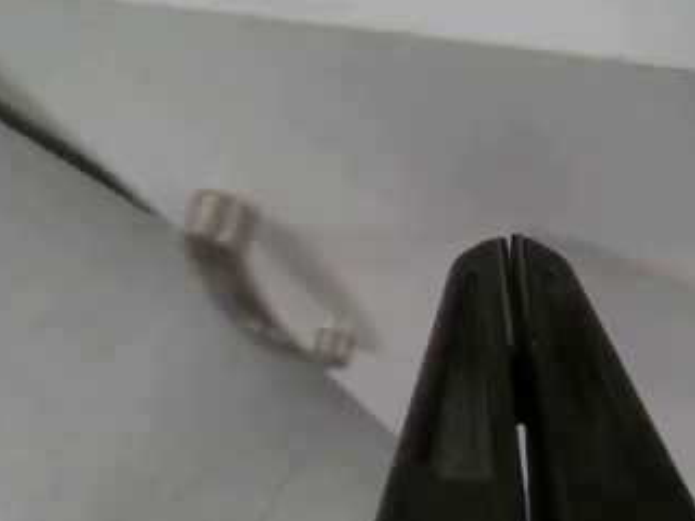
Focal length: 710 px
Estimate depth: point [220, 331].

1074 millimetres

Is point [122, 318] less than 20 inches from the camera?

no

